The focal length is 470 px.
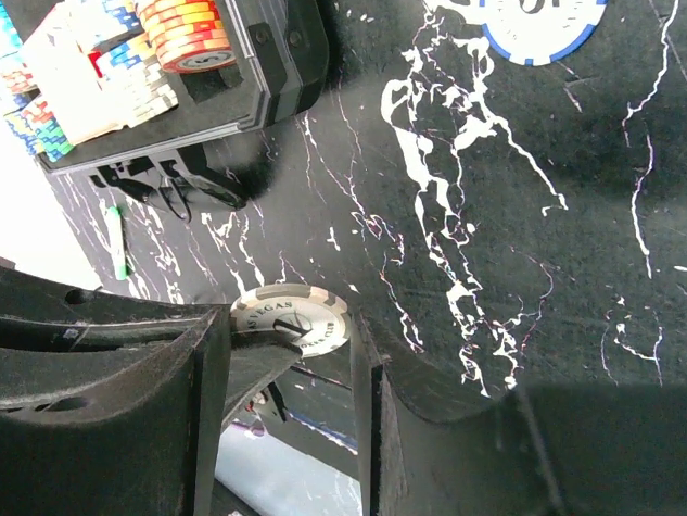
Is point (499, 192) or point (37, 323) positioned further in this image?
point (499, 192)

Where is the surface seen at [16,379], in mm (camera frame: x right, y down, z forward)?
(-102, 38, 140)

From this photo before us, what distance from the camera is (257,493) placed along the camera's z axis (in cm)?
68.8

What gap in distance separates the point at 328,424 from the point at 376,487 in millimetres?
360

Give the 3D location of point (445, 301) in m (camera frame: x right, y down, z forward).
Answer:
(0.054, 0.023, 0.253)

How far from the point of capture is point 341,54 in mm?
216

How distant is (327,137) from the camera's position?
0.248 m

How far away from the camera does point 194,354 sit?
99 mm

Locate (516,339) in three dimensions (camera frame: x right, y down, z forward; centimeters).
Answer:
(8.4, 4.0, 23.6)

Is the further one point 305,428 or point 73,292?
point 305,428

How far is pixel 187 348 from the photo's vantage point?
103 millimetres

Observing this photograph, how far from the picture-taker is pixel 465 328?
254mm

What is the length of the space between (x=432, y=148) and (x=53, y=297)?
6.43 inches

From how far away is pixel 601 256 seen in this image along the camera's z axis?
0.620 feet

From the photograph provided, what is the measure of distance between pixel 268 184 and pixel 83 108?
0.119 meters

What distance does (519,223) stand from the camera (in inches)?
8.03

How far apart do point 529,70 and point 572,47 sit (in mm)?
17

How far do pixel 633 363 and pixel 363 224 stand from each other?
0.141 m

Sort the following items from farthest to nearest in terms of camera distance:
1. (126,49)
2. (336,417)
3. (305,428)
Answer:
(305,428) → (336,417) → (126,49)

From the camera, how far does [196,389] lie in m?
0.094

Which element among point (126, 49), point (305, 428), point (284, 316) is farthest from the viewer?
point (305, 428)

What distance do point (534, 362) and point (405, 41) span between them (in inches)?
6.35

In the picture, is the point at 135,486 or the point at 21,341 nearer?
the point at 135,486
